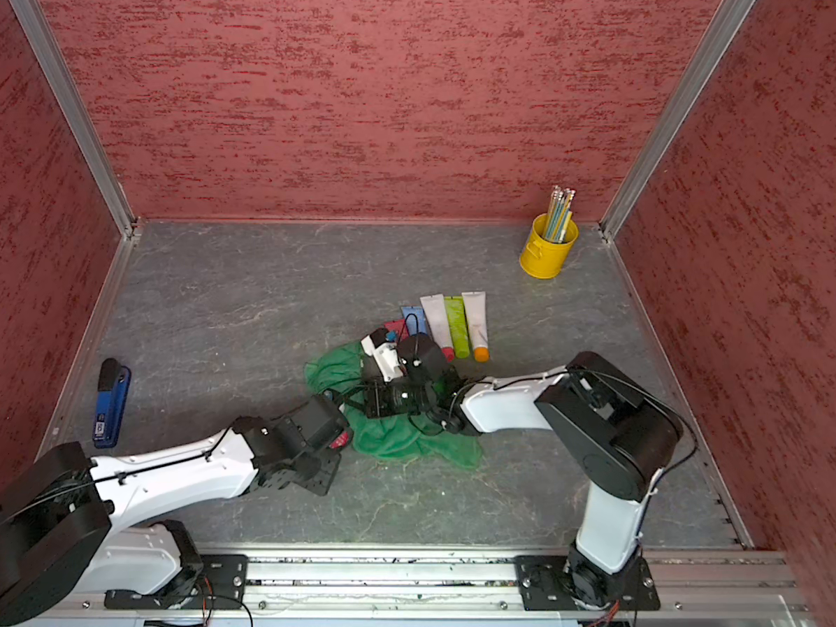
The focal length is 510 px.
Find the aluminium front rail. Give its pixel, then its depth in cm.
(550, 577), 75.4 cm
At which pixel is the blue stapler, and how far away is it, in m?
(114, 379), 0.938 m
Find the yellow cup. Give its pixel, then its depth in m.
(542, 257), 1.081 m
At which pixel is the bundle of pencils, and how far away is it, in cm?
(560, 209), 105.9 cm
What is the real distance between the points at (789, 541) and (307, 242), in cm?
100.2
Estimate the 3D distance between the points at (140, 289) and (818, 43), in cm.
124.8
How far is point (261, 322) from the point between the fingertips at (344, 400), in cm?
25.5
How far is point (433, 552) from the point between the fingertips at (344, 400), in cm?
27.8
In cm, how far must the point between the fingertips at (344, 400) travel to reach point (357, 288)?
28.4
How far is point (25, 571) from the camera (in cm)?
41.6
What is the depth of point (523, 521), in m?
0.815
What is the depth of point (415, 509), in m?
0.827
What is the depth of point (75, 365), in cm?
104.0
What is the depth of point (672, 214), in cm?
104.5
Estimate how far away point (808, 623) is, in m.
0.733
